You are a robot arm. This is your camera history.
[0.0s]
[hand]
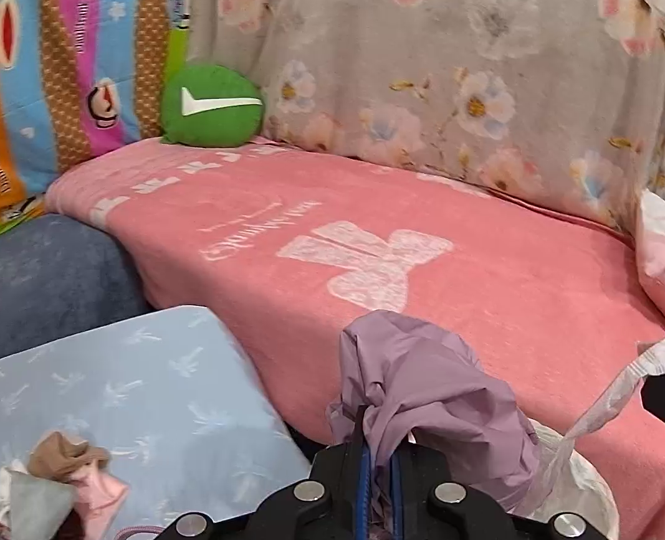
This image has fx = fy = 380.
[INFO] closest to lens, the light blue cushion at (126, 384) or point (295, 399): The light blue cushion at (126, 384).
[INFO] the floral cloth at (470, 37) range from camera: 77.8 cm.
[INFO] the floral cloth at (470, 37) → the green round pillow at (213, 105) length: 78.8 cm.
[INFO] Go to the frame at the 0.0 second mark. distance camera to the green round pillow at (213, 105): 112.8 cm.
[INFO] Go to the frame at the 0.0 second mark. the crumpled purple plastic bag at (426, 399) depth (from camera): 10.4 cm.
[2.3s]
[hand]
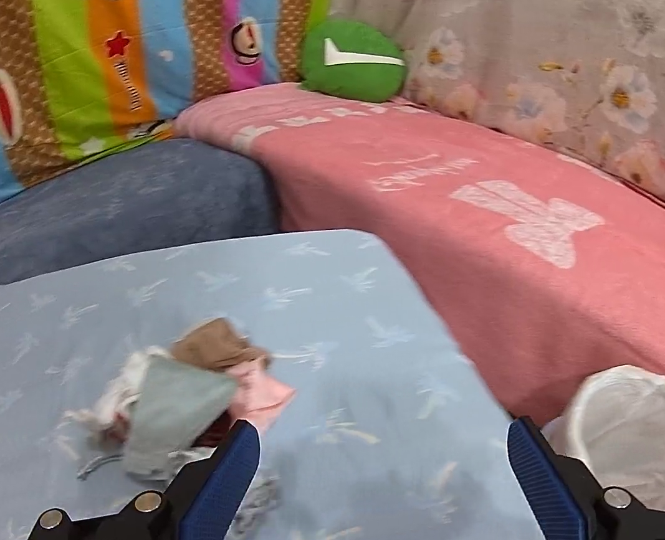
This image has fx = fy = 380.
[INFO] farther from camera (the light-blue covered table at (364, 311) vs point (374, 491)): The light-blue covered table at (364, 311).
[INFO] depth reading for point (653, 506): 28.2 cm.
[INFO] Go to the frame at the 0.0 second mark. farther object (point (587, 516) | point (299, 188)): Point (299, 188).
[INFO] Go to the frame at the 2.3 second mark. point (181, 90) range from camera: 91.9 cm.
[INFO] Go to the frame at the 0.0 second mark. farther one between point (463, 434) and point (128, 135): Point (128, 135).
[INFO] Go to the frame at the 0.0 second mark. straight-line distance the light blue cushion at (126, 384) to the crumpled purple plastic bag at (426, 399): 40.8 cm.
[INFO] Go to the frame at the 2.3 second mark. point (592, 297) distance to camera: 38.5 cm.
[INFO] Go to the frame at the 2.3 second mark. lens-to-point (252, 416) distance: 28.3 cm.
